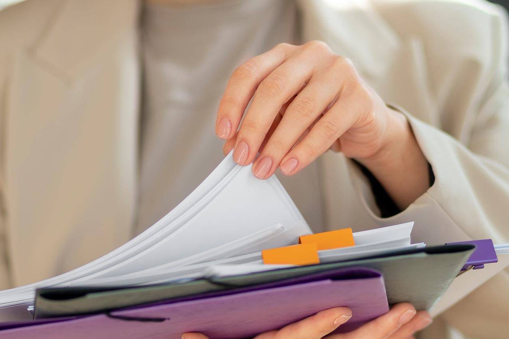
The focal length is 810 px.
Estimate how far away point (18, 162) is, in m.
0.84
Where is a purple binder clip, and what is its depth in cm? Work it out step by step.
Location: (479, 254)
Opposite edges: (446, 244), (496, 252)
Size in the image = √((496 - 446)² + (252 - 244)²) = 51 px
Actual size ≈ 3.4 cm
Depth = focal length · actual size / size in the image = 810 · 3.4 / 51 = 54.0 cm
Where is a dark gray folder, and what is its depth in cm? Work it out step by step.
Location: (395, 274)
Opposite edges: (37, 304), (464, 262)
Size in the image = √((464 - 37)² + (304 - 262)²) = 429 px
Actual size ≈ 27.1 cm
Depth = focal length · actual size / size in the image = 810 · 27.1 / 429 = 51.2 cm
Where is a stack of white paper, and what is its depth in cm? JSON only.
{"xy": [191, 245], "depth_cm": 56.4}
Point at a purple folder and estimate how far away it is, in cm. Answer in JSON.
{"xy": [165, 329], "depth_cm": 57.6}
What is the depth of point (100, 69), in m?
0.86
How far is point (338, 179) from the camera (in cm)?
78.2
